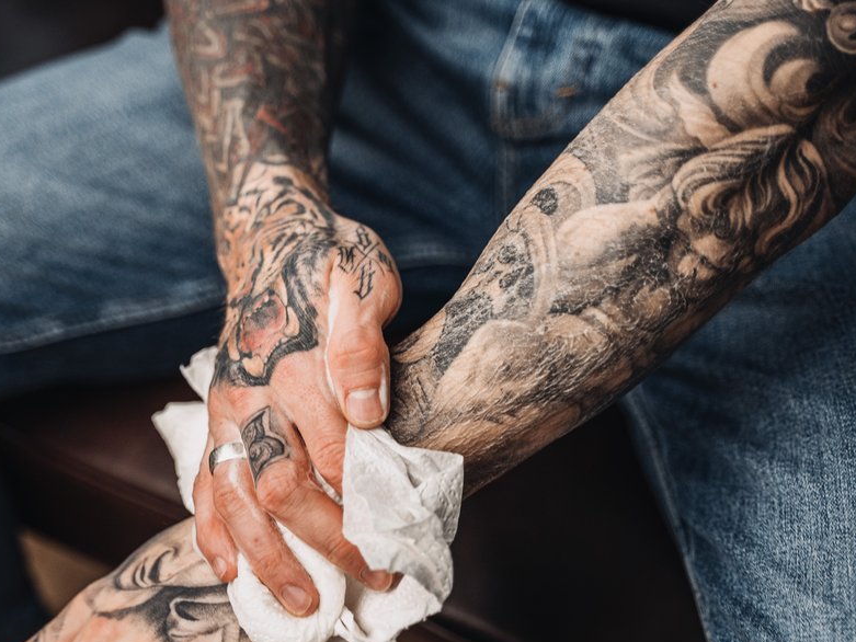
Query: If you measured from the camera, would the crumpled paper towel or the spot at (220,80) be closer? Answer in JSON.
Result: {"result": "crumpled paper towel"}
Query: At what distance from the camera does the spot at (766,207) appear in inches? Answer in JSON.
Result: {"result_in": 21.4}
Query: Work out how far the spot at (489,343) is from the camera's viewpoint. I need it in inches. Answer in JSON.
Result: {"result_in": 22.2}
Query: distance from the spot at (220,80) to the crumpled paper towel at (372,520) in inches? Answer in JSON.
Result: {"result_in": 12.0}
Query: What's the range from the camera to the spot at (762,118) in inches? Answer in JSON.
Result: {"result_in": 21.0}
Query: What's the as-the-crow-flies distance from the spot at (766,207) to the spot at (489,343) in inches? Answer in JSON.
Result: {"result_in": 5.1}
